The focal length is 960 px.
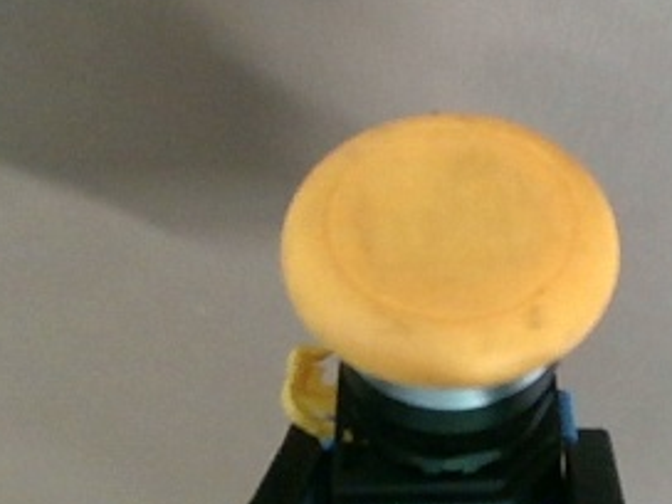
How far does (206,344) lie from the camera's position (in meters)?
0.247

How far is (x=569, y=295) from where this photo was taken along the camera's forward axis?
10.2 centimetres

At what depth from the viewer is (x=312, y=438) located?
161mm

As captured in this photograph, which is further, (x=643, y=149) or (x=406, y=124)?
(x=643, y=149)

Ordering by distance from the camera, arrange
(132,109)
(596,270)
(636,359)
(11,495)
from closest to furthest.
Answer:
(596,270) < (132,109) < (636,359) < (11,495)

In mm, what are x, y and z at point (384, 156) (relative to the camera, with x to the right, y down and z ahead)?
(6, -11, 113)

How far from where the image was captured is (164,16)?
19.3 centimetres

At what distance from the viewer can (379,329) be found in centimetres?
10.3

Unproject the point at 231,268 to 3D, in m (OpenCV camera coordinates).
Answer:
(-0.023, 0.003, 0.232)

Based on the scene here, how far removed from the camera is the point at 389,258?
4.15 inches

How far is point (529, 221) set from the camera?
0.106m

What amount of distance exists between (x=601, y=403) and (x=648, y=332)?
1.09 inches

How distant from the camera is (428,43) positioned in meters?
0.197

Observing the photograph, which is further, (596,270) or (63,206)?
(63,206)

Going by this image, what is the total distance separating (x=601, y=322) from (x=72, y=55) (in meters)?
0.143

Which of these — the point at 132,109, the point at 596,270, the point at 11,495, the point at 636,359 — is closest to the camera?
the point at 596,270

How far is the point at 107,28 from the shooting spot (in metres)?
0.195

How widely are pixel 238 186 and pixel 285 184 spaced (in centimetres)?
1.0

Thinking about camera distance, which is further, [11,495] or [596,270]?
[11,495]

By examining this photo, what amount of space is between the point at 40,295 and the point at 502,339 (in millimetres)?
159

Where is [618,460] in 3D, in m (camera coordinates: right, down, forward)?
(0.084, 0.062, 0.280)

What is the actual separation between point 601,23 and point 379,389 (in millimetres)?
109

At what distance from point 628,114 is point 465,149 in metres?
0.110
